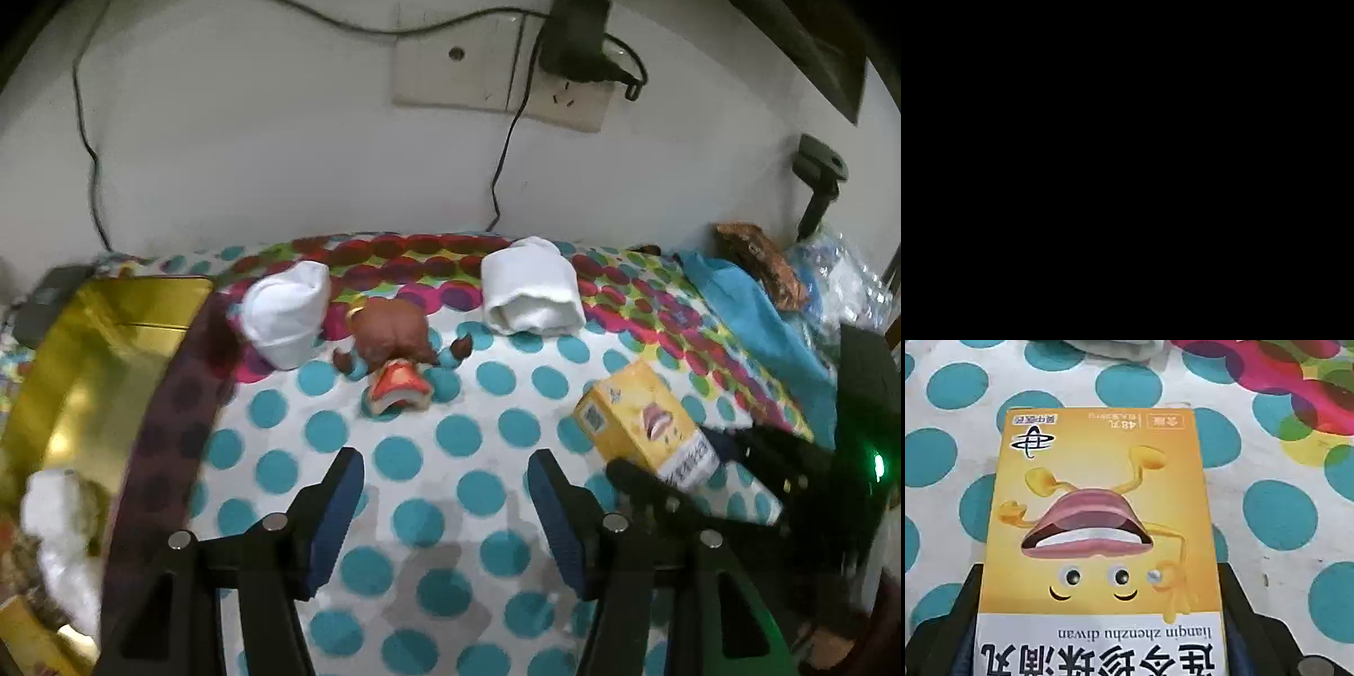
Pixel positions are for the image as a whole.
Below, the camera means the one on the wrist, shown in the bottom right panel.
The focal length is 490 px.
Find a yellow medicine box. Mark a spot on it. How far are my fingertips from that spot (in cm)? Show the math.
Where the fingertips would meet: at (1104, 587), depth ≈ 12.9 cm
Yellow medicine box: at (1102, 573), depth ≈ 9.8 cm
Forward = object depth − fingertip depth = 9.8 − 12.9 = -3.1 cm
Right of the fingertips ≈ -0.1 cm
Down from the fingertips ≈ -1.2 cm
Distance = √(forward² + right² + down²) = √((-3.1)² + (-0.1)² + (-1.2)²) = 3.3 cm
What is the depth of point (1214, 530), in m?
0.14
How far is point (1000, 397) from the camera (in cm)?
17.2
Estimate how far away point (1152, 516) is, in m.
0.11
